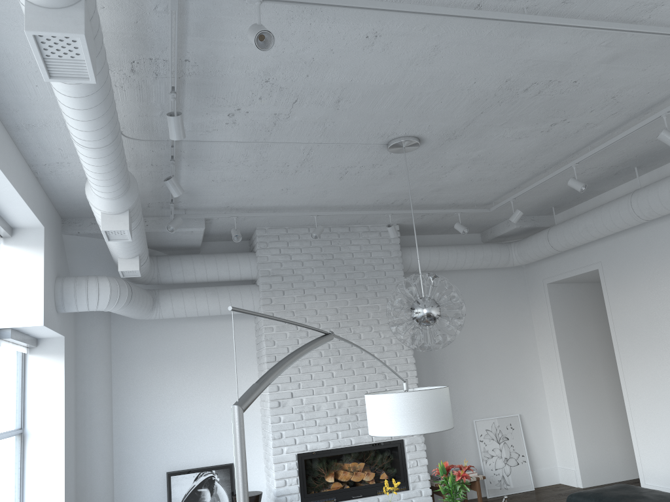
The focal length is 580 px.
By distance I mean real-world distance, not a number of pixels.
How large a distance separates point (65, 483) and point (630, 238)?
5861 mm

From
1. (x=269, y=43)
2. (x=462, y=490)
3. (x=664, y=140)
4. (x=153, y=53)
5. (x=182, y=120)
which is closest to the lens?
(x=269, y=43)

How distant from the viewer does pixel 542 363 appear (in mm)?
7452

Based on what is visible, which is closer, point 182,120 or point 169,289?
point 182,120

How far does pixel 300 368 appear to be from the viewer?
239 inches

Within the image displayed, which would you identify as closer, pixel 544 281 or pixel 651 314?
pixel 651 314

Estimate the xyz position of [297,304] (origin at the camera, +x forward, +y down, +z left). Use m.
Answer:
(6.20, 0.58, 0.40)

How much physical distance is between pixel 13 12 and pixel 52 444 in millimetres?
3875

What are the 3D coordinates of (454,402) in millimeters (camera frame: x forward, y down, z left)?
(7058, 1843, -1453)

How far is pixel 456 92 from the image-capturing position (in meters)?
3.63

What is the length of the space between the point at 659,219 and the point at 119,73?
198 inches

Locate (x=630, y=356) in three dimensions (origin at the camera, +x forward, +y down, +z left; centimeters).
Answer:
(603, 110, -307)

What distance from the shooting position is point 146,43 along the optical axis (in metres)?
2.80

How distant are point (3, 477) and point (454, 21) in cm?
2714

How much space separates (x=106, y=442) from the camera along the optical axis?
5.83m

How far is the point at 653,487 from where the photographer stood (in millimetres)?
5787

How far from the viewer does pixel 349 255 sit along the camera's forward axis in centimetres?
649

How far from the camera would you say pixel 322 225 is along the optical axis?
648 cm

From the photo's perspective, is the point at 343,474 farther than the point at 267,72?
Yes

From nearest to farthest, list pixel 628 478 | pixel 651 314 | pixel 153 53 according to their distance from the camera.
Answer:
pixel 153 53
pixel 651 314
pixel 628 478

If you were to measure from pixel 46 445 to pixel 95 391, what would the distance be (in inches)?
33.6

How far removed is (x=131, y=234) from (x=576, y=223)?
4.50 meters

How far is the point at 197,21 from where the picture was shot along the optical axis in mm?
2668
